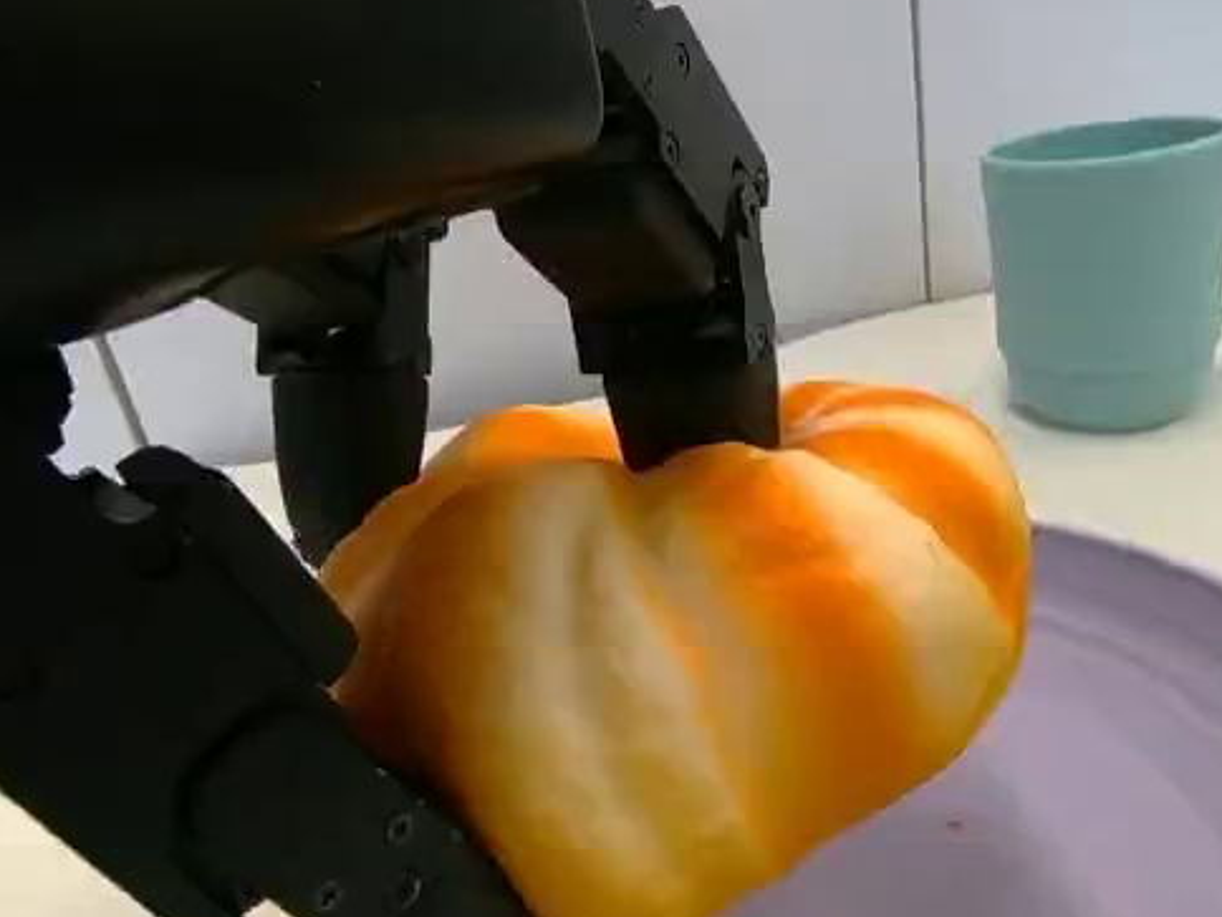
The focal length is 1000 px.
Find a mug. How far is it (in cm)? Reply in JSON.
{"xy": [1112, 213], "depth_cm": 28.1}
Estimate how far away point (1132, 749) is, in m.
0.192
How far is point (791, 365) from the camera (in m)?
0.416
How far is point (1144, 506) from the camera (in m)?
0.274
